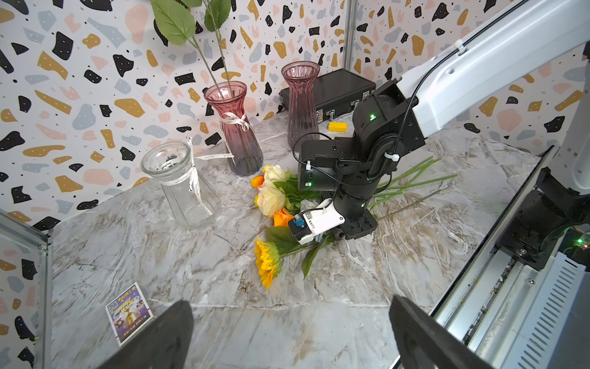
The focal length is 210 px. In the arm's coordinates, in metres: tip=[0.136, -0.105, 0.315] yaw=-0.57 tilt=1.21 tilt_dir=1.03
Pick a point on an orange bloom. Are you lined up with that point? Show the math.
Orange bloom: at (280, 217)
Going straight down, the gripper lands: below the image
Offset right in the image ≈ -0.043 m
Offset up in the image ≈ 0.234 m
Image right, in the arm's axes = (cos(yaw), sin(yaw)) = (cos(-0.57), sin(-0.57)) = (0.842, -0.540)
Image up, in the arm's axes = (-sin(yaw), cos(yaw)) = (0.540, 0.842)
Move = offset right · image right + offset up · image up = -0.043 · (0.842, -0.540) + 0.234 · (0.540, 0.842) = (0.090, 0.220) m
Target = tip + move = (0.136, -0.105) + (0.090, 0.220) = (0.226, 0.115) m
Length of the move = √(0.090² + 0.220²) = 0.238 m
Lined up (within 0.02 m)? 0.238 ≥ 0.02, so no
